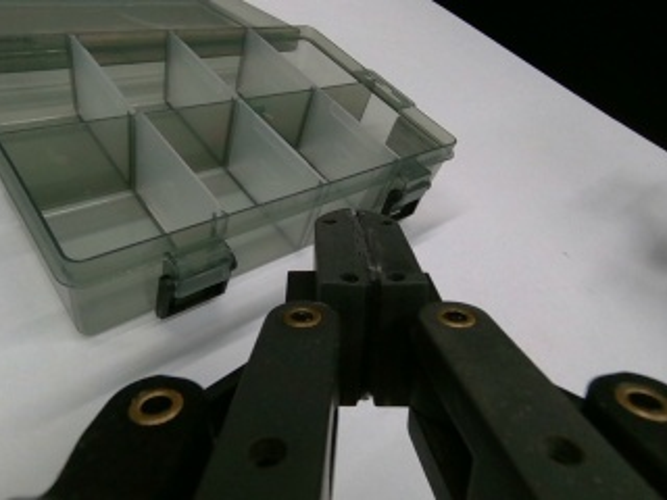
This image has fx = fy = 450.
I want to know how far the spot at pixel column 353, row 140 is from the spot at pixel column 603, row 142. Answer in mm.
about 319mm
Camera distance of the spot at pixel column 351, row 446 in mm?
about 156mm
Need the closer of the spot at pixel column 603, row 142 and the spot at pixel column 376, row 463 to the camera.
the spot at pixel column 376, row 463
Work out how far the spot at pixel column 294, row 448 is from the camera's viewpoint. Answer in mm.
about 50mm
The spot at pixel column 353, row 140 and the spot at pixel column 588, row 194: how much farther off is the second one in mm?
about 118mm
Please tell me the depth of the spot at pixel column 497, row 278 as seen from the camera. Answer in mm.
about 244mm
